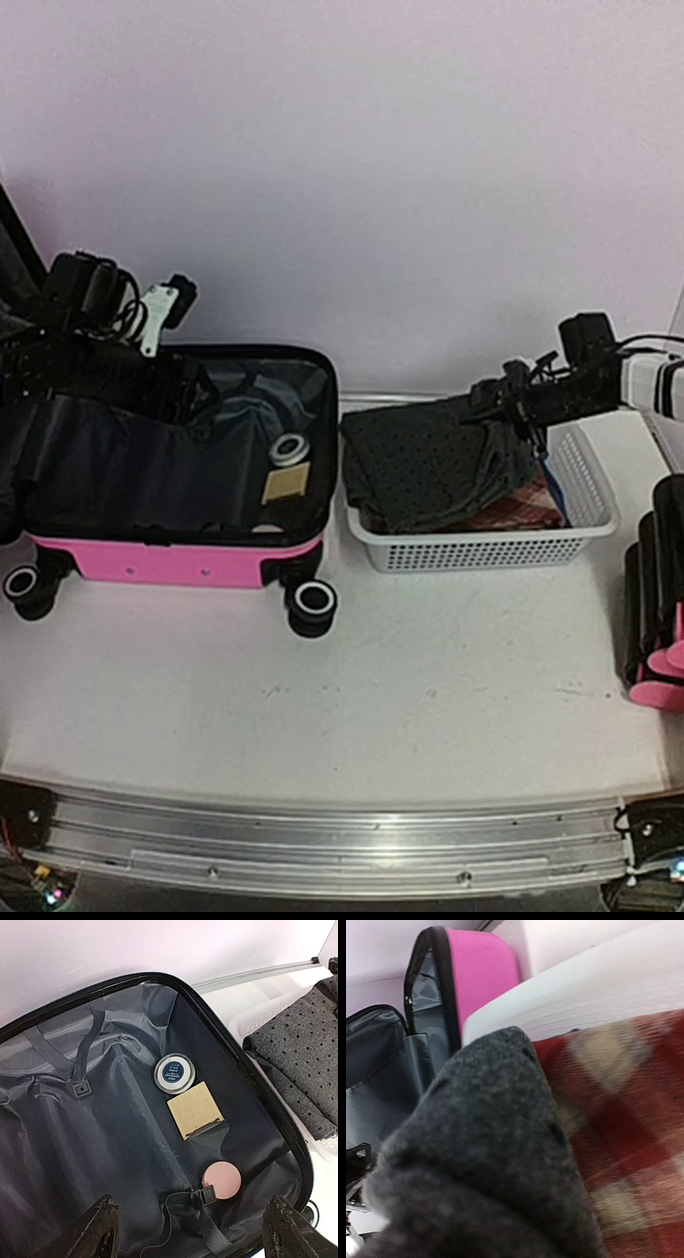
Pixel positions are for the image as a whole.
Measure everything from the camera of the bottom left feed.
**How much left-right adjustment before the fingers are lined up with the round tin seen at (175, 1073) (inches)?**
1.1 in to the left

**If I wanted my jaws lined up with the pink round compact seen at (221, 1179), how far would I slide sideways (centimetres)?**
3.9 cm to the right

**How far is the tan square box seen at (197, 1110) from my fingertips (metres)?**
roughly 0.264 m

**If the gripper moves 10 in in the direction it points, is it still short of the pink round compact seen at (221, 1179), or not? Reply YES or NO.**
NO

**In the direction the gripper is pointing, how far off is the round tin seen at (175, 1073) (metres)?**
roughly 0.280 m

